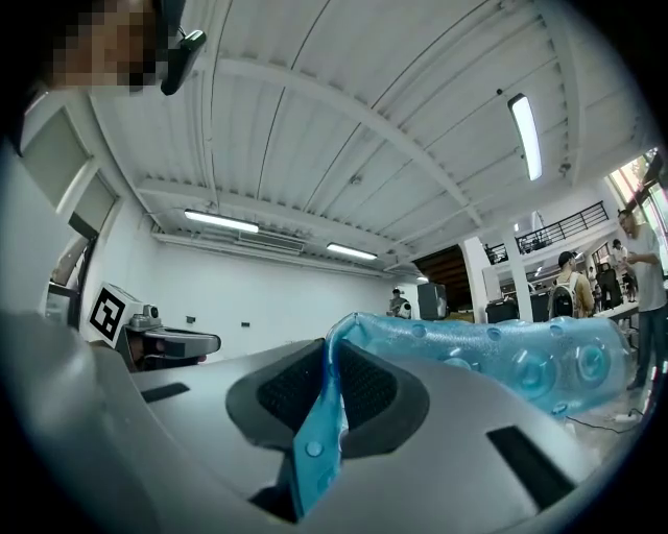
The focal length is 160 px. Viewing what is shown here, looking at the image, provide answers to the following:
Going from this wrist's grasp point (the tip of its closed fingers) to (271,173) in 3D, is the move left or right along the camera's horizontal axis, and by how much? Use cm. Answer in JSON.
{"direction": "left", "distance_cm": 78.3}

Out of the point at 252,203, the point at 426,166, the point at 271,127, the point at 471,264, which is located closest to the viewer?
the point at 271,127

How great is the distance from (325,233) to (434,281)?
338.1 centimetres

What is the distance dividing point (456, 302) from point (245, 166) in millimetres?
5460

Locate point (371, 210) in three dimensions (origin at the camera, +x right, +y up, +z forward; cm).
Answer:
(58.6, 85.6, 243.9)

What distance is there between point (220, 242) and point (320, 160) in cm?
257.1

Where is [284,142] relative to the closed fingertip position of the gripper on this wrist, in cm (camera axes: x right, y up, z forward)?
(-51.8, 131.8, 126.8)

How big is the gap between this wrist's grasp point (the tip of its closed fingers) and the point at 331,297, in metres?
4.044

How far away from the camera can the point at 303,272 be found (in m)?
3.890

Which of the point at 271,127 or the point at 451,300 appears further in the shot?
the point at 451,300

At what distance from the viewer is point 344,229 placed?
279.2 cm

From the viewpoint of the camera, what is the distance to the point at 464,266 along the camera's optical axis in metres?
3.346

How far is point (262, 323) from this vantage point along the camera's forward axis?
10.209 ft

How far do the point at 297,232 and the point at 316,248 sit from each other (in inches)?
31.86

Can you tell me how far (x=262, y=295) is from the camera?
3.281 m

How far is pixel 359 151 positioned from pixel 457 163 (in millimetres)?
1230

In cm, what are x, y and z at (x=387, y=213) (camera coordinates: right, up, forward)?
(88.3, 83.3, 249.2)

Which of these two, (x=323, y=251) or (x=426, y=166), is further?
(x=323, y=251)

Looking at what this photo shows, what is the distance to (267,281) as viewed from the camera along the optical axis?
11.231ft

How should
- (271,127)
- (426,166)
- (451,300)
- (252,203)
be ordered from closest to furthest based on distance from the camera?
(271,127) < (426,166) < (252,203) < (451,300)

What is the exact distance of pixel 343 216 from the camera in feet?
8.589

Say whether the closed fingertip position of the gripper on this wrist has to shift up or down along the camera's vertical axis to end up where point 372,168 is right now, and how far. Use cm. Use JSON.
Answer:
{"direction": "up", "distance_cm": 118.7}

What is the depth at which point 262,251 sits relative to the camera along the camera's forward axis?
314.2 cm

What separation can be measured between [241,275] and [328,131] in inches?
124.34

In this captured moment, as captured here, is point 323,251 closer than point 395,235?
No

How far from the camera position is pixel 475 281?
2591mm

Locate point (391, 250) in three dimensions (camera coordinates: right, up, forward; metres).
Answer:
(1.165, 0.252, 3.102)
